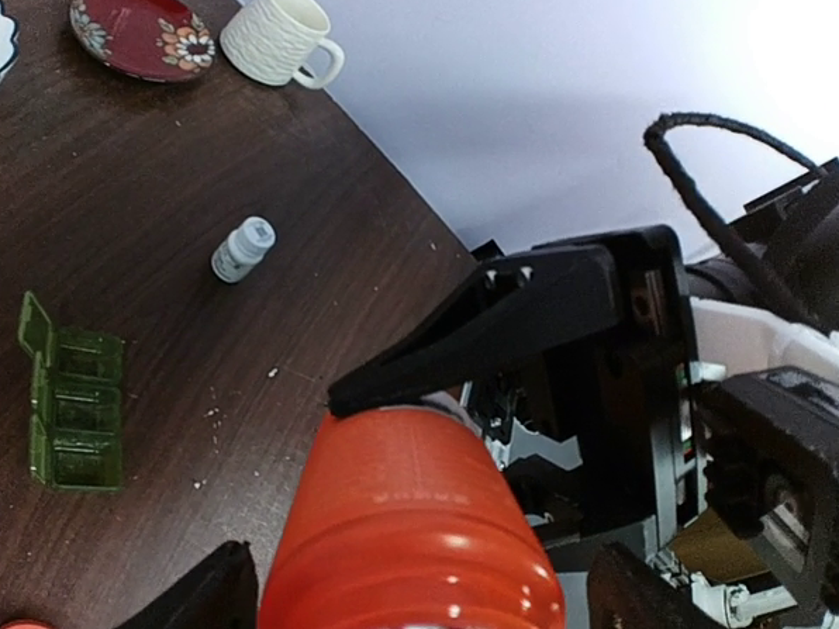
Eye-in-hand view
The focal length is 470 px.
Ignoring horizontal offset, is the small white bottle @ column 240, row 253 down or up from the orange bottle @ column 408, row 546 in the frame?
up
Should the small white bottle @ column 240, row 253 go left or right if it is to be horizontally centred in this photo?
right
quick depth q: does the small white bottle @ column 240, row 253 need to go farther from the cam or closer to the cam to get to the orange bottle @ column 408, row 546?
closer
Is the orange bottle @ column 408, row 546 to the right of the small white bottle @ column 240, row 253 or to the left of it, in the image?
right
